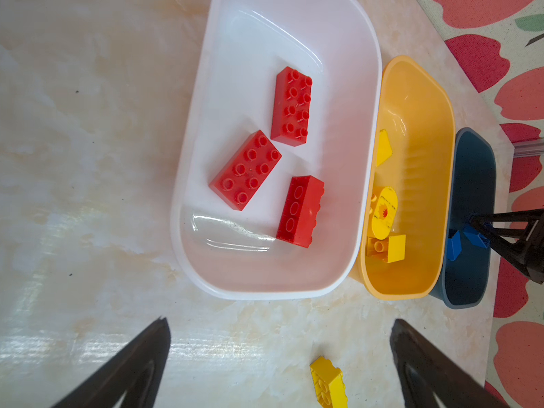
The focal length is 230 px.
- If I put my fingers on the right side of the blue lego seen at x=469, y=230, from the camera's view, are they between the blue lego seen at x=469, y=230 and the long red studded plastic brick seen at x=247, y=170?
- No
- To make the blue lego seen at x=469, y=230's bounding box enclose the long red studded plastic brick seen at x=247, y=170 as well, do you extend it on the right or left side?
- Left
- Dragging both straight at the camera, does the red lego seen at x=305, y=187 reach it before the blue lego seen at x=469, y=230?
- Yes
